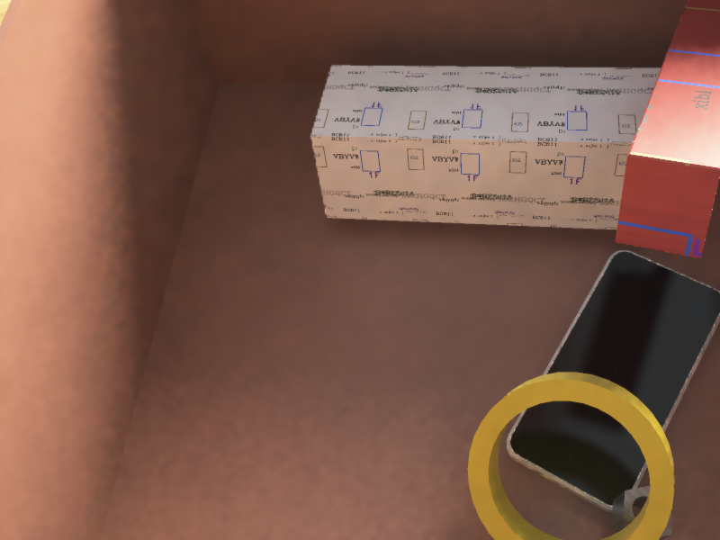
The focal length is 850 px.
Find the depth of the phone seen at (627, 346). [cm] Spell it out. forty-eight centimetres
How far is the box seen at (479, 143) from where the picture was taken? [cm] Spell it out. forty-eight centimetres
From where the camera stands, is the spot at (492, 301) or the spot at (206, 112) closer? the spot at (492, 301)
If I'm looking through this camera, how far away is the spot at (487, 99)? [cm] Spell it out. fifty centimetres
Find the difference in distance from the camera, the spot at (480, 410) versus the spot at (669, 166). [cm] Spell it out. fourteen centimetres
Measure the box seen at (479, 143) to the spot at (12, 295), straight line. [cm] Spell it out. twenty-six centimetres
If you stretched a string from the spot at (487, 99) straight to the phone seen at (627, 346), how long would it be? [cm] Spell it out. sixteen centimetres
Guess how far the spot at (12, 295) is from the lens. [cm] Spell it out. thirty-eight centimetres
